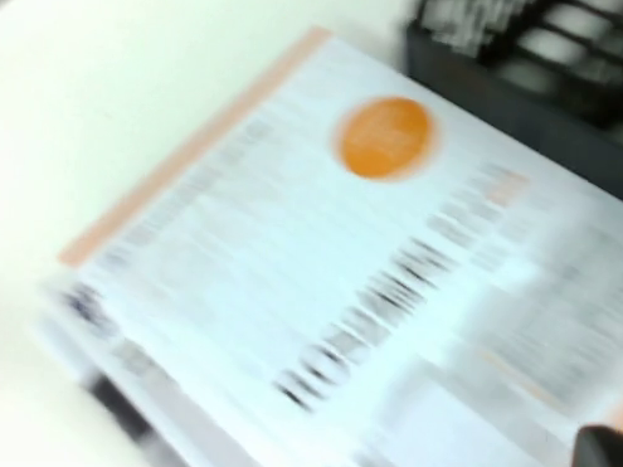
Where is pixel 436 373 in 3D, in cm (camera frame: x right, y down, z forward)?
(5.5, 6.1, 33.0)

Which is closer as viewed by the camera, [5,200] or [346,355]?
[346,355]

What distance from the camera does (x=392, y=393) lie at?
33.0 cm

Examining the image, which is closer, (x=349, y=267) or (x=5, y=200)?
(x=349, y=267)

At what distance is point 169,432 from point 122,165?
20.1 cm

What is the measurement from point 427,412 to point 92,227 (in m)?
0.251

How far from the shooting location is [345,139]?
1.327 ft

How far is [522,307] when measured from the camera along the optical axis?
337mm

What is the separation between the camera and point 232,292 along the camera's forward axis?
0.372 metres

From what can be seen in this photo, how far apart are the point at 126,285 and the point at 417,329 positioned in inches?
6.00

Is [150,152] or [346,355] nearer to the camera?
[346,355]

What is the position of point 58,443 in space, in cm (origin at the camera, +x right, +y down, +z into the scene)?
(-13.2, 11.0, 39.9)

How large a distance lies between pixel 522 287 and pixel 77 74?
355 millimetres

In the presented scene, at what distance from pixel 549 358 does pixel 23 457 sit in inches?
10.67

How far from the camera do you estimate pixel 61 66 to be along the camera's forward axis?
0.554 meters

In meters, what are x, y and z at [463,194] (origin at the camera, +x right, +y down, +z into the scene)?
(0.074, -0.019, 0.372)

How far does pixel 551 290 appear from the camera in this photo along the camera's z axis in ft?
1.111

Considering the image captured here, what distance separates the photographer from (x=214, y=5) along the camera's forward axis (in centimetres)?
55.5

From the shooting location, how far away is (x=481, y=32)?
1.439 feet

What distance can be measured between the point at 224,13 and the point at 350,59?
154mm

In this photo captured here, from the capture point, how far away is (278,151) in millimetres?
410
